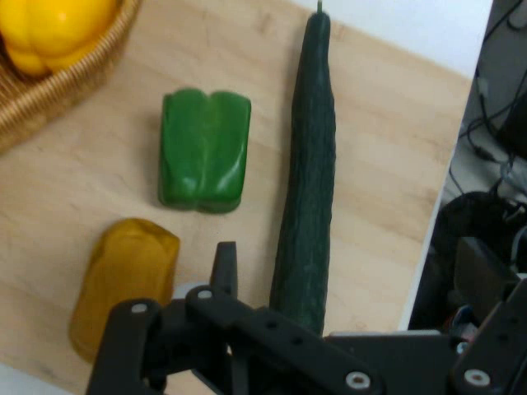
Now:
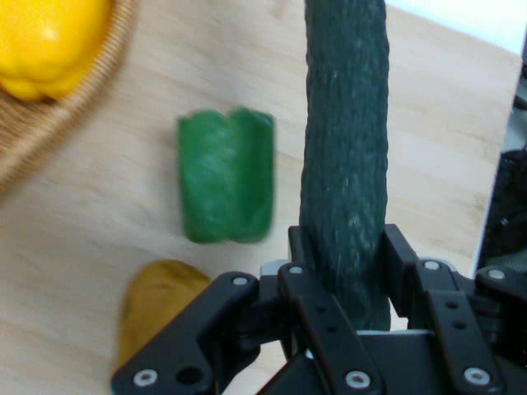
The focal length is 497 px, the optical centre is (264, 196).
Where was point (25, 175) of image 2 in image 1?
[21, 142]
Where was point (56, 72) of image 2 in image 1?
[60, 47]
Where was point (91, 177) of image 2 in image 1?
[80, 150]
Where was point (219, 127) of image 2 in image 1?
[201, 103]
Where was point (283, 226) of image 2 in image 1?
[250, 206]
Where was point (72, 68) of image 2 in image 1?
[75, 46]
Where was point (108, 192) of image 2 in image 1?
[94, 164]
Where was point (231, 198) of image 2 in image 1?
[206, 164]
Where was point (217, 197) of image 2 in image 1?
[193, 161]
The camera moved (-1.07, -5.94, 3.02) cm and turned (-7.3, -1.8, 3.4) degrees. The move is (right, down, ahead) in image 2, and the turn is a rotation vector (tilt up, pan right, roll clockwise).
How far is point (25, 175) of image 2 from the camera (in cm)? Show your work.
Match in image 1: (21, 142)
Lens distortion: small
Without the rotation = (21, 142) rotated by (7.3, 1.8, -3.4) degrees = (31, 92)
Parallax in y = 92 − 175 = -83 px
Pixels from centre = 92 − 196 = -104 px
Depth = (focal length × move down − pixels from centre × move ahead) ÷ parallax = (497 × (-5.94) − (-104) × 3.02) ÷ (-83) = (-2952.18 − (-314.08)) ÷ (-83) = -2638.1 ÷ (-83) = 31.8 cm
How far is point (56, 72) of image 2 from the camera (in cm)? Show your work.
Match in image 1: (60, 47)
Lens distortion: small
Without the rotation = (60, 47) rotated by (7.3, 1.8, -3.4) degrees = (58, -10)
Parallax in y = -10 − 72 = -82 px
Pixels from centre = -10 − 196 = -206 px
Depth = (focal length × move down − pixels from centre × move ahead) ÷ parallax = (497 × (-5.94) − (-206) × 3.02) ÷ (-82) = (-2952.18 − (-622.12)) ÷ (-82) = -2330.06 ÷ (-82) = 28.4 cm
